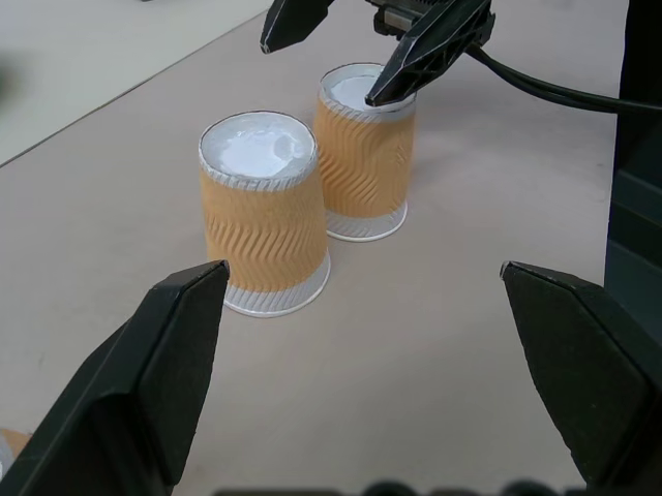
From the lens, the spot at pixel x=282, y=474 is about 17.0 centimeters away.
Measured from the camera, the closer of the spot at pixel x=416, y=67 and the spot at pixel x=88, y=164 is the spot at pixel x=416, y=67.
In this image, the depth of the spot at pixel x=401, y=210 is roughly 26.9 centimeters.
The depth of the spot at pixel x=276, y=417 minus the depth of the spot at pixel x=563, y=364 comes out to 10.9 centimeters.
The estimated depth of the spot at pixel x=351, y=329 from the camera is 22.1 centimeters.
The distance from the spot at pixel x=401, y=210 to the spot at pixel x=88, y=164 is 23.0 centimeters.
